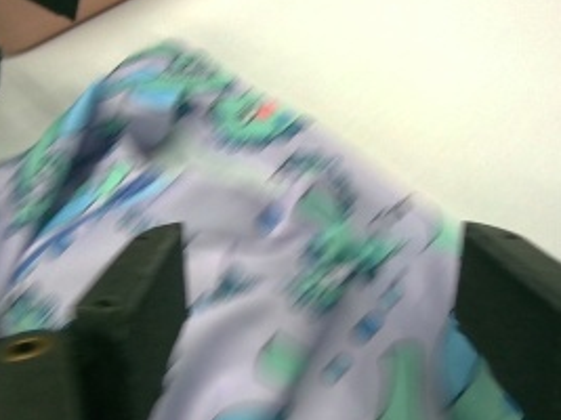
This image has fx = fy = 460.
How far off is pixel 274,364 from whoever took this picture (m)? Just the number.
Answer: 0.15
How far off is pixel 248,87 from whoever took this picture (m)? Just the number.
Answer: 0.27
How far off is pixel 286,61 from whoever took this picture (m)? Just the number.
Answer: 0.28
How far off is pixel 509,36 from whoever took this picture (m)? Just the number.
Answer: 0.26
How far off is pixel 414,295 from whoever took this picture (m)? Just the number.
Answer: 0.16
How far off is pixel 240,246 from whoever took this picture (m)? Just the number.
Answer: 0.18
